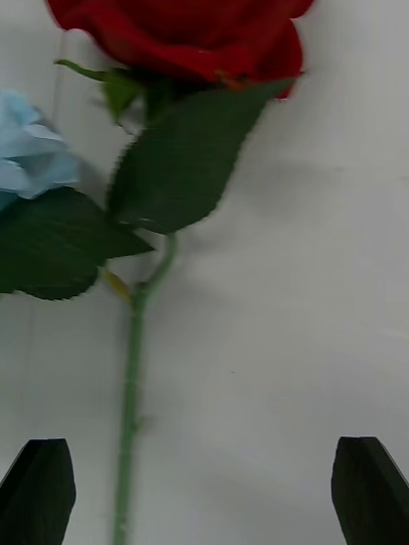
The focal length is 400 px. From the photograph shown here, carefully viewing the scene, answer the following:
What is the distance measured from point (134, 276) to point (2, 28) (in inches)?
4.48

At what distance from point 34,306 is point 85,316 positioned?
0.077ft

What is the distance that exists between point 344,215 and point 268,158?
0.036 meters

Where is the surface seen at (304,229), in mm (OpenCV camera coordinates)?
(39, -17, 156)

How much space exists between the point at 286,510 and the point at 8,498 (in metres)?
0.137

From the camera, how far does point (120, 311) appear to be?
0.170m

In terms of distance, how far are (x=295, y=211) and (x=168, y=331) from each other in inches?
2.85

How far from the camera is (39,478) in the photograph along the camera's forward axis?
94 mm

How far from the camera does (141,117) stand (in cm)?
15.2

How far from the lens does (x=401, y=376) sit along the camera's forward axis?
0.537 ft

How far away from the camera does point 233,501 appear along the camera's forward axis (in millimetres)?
183

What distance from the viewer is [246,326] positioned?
0.544ft

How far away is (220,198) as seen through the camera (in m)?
0.131

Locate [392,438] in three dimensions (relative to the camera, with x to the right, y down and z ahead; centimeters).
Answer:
(7.8, 6.9, 16.9)

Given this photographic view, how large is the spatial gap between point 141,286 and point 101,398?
0.056m

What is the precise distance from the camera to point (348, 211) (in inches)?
6.01

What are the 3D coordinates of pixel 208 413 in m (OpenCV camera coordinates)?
(0.001, 0.061, 0.176)

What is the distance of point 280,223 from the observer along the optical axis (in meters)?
0.156
